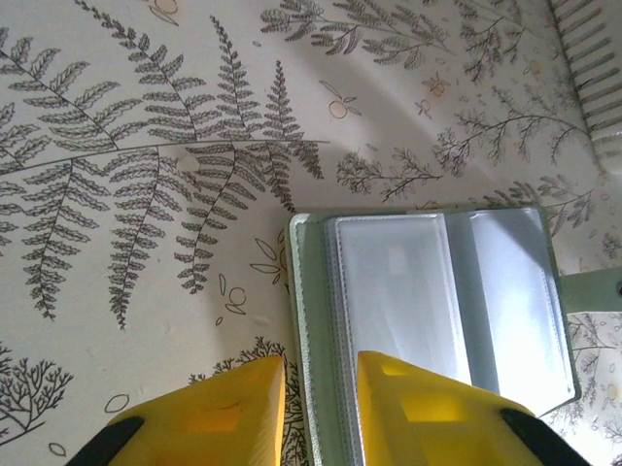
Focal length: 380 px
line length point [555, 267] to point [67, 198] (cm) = 21.9
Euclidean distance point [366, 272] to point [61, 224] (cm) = 9.7
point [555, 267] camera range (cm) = 19.7
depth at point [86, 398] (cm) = 10.3
